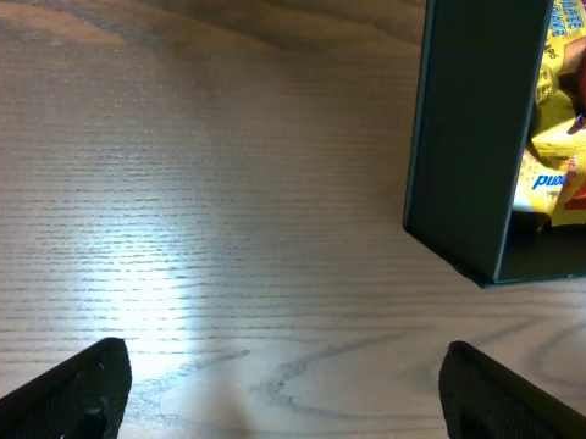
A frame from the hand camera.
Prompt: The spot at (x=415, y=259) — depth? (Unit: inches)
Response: 10.4 in

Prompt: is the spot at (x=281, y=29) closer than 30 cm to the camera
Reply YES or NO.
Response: YES

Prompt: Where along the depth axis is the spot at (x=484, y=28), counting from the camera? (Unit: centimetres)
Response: 17.9 cm

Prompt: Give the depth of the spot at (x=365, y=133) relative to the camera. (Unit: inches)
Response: 9.1 in

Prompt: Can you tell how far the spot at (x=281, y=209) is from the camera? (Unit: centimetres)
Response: 23.3 cm

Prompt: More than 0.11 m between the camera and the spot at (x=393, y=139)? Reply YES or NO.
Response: YES

